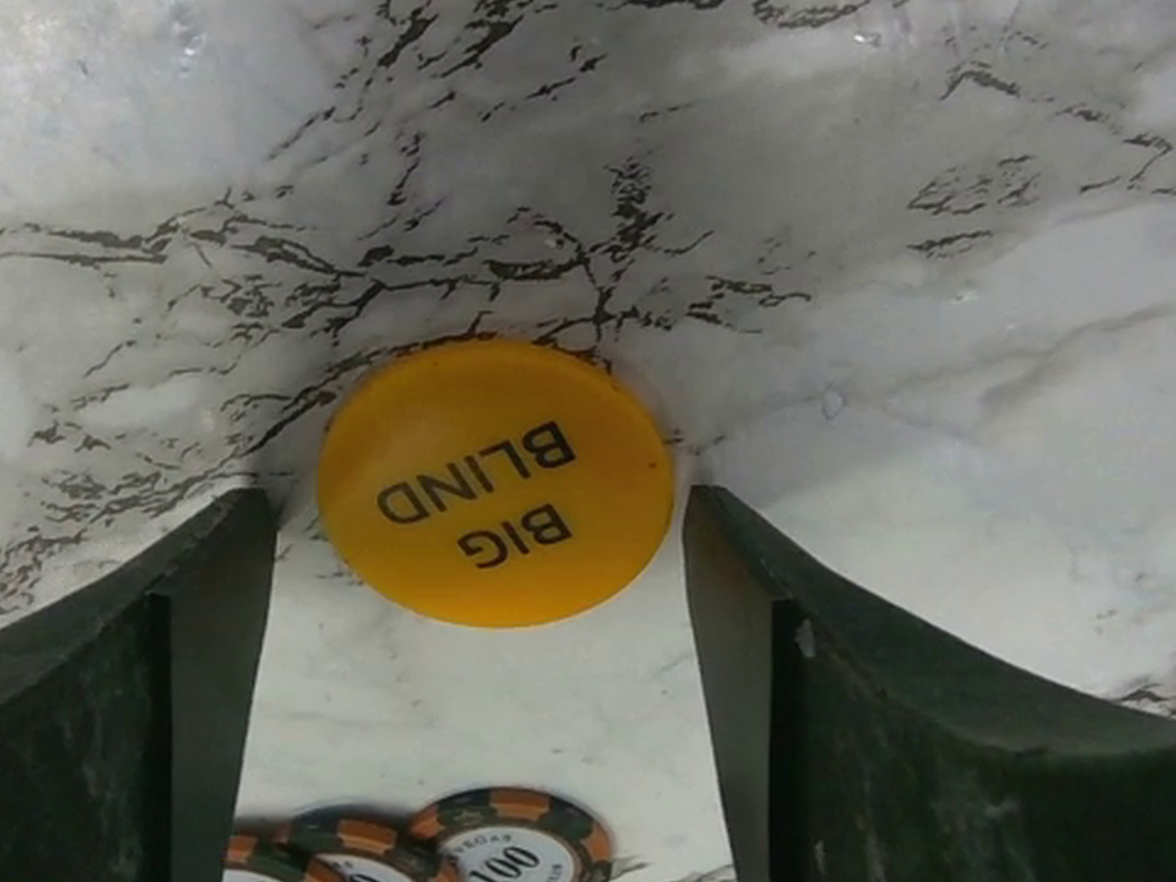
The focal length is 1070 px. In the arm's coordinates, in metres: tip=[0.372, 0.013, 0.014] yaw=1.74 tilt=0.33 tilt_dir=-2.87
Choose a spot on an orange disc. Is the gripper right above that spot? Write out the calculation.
Orange disc: pixel (496, 464)
Going straight down, the gripper lands at: (483, 508)
Error right in the picture ≈ 0.003 m
Error up in the picture ≈ 0.010 m
Picture right, in the arm's axes = (cos(yaw), sin(yaw)) = (cos(1.74), sin(1.74)) = (-0.168, 0.986)
Picture up, in the arm's axes = (-sin(yaw), cos(yaw)) = (-0.986, -0.168)
Move = error right × picture right + error up × picture up = 0.003 × (-0.168, 0.986) + 0.010 × (-0.986, -0.168) = (-0.010, 0.001) m
New position = tip + move = (0.372, 0.013) + (-0.010, 0.001) = (0.362, 0.014) m
Length of the move = √((-0.010)² + 0.001²) = 0.010 m
Lined up (within 0.02 m)? 0.010 < 0.02, so yes
